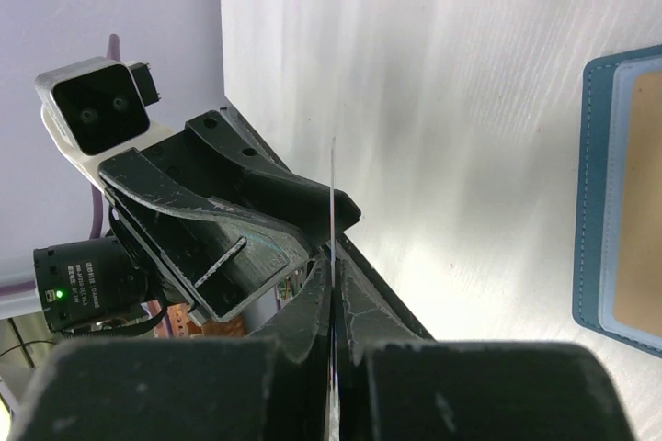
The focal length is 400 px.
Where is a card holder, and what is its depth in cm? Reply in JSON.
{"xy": [649, 298], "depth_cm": 13.4}
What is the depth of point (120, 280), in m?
0.26
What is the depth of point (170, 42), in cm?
60.9
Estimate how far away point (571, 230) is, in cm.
16.5
